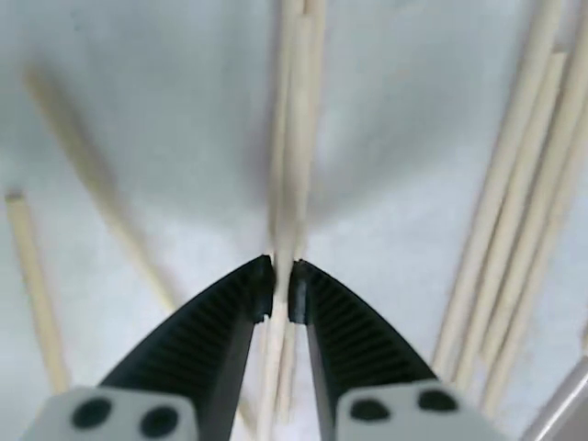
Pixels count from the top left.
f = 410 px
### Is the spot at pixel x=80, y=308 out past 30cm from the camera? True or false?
False

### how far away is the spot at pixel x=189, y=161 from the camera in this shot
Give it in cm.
13cm

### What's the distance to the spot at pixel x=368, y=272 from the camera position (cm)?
14cm

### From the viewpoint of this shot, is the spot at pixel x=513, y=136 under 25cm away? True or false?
True

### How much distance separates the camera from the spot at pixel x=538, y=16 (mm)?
104mm

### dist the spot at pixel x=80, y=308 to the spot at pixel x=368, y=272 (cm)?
11cm

